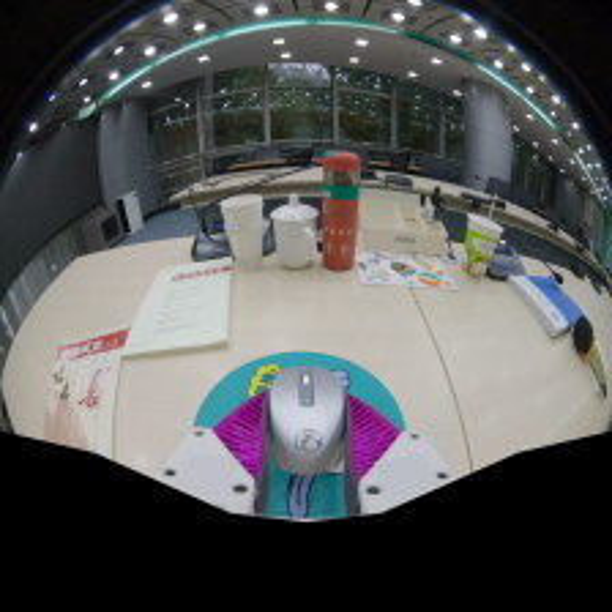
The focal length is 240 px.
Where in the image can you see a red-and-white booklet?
(80, 372)

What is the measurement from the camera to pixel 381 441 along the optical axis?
3.85 inches

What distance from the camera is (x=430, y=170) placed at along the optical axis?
2328 millimetres

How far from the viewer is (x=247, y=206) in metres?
0.380

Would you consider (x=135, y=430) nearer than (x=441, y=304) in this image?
Yes

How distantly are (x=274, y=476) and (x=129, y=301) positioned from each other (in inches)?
17.27

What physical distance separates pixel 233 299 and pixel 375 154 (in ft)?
16.731

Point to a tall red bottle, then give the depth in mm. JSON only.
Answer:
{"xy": [340, 214], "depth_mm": 391}

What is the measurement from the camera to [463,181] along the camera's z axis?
3.040m

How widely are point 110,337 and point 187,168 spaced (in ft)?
16.319

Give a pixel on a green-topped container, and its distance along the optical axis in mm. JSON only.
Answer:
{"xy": [482, 247], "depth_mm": 379}

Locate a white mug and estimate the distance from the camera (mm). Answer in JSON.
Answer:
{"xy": [293, 236], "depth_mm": 412}

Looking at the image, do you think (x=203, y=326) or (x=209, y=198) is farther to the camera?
(x=209, y=198)

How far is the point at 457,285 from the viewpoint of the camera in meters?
0.420

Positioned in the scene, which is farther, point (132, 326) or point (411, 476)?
point (132, 326)

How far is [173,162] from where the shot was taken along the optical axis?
368.4 centimetres

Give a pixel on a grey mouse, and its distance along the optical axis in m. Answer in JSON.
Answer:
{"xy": [304, 419], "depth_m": 0.130}

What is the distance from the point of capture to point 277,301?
1.273 feet

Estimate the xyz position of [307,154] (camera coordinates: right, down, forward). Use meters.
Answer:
(0.010, -1.648, 2.241)

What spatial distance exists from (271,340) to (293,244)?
19.0 centimetres

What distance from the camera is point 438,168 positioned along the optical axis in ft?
7.332

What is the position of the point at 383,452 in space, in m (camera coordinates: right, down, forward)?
(0.035, 0.066, 0.088)
